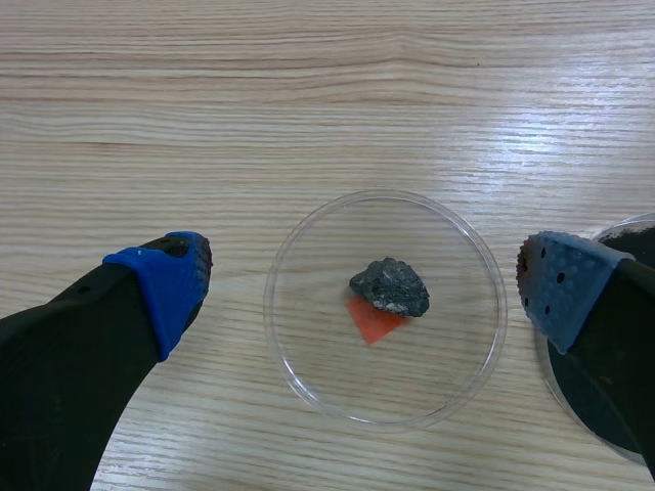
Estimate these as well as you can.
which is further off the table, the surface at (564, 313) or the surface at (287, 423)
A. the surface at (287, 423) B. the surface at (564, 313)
B
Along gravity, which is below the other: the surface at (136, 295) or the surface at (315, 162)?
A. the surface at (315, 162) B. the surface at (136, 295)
A
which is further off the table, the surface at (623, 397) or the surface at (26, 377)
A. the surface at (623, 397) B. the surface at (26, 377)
B
